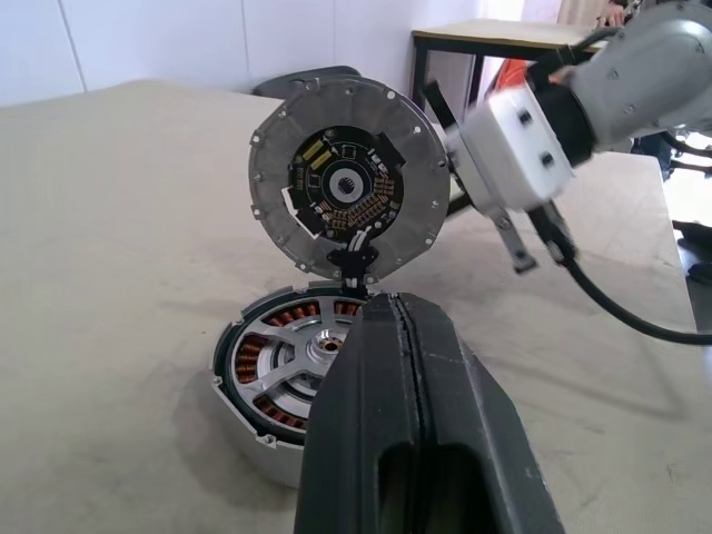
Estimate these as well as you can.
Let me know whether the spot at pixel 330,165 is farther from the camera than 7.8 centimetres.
Yes
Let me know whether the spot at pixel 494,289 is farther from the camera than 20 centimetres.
Yes
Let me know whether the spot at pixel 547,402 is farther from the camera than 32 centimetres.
No
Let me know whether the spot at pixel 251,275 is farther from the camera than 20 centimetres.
Yes
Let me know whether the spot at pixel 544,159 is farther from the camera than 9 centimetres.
Yes
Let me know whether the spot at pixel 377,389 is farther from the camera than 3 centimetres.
Yes
